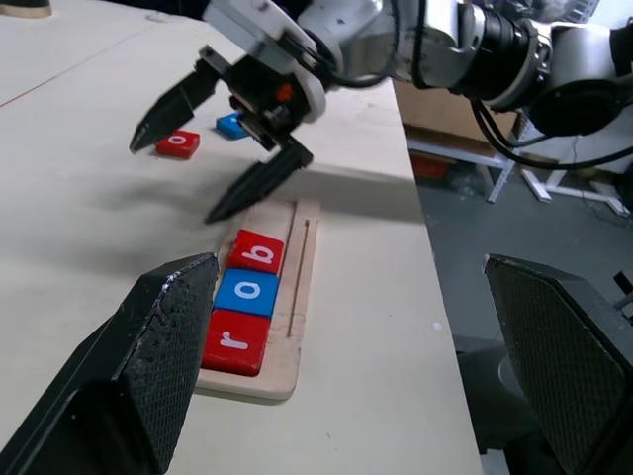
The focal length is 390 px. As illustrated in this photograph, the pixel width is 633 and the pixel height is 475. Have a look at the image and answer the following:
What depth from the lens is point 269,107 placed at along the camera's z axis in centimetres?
25.0

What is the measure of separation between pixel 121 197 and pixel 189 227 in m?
0.061

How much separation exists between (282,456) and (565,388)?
14.0 cm

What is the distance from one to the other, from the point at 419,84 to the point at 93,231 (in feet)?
0.850

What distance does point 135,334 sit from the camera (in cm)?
6.2

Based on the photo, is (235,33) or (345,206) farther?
(345,206)

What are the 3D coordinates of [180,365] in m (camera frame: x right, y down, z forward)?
(-0.027, 0.025, 0.076)

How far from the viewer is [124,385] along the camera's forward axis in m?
0.057

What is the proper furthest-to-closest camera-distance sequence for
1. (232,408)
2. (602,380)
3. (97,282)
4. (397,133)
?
(397,133)
(97,282)
(232,408)
(602,380)

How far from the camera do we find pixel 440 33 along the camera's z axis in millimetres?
270

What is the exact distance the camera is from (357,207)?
0.337 m

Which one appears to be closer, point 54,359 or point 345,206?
point 54,359

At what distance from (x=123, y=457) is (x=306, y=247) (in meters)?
0.219

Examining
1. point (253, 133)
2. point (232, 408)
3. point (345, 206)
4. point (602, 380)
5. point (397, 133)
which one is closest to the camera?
point (602, 380)

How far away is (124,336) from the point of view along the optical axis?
6.2cm

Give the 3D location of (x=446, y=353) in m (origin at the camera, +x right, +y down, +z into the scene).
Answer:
(0.077, 0.070, 0.237)

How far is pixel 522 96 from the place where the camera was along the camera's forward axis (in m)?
0.305

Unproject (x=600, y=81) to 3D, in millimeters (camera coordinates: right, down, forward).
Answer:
(205, -115, 282)

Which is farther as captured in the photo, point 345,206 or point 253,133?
point 345,206

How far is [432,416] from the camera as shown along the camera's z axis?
20.4 centimetres

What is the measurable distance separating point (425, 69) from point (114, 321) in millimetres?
290

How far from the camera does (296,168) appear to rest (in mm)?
263

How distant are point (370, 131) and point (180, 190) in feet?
0.850
